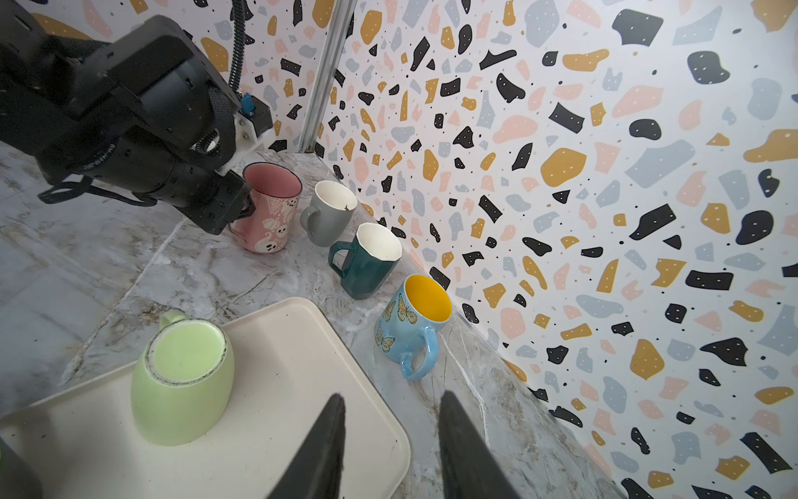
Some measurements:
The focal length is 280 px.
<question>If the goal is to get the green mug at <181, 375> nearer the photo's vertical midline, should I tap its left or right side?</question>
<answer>left</answer>
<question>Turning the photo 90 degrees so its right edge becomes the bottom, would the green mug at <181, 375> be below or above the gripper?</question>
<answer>above</answer>
